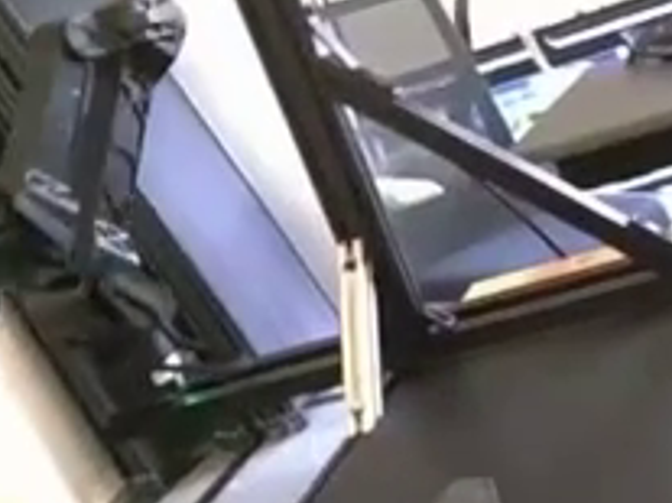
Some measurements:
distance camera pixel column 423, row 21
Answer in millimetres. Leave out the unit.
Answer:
2637
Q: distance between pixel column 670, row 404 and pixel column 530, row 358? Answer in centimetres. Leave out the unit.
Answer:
16.9
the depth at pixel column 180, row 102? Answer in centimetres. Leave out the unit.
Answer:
363.3
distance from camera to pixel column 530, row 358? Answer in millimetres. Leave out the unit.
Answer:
736
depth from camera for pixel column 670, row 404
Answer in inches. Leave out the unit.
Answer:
22.7
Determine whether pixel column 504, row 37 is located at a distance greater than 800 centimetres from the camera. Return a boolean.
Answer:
false
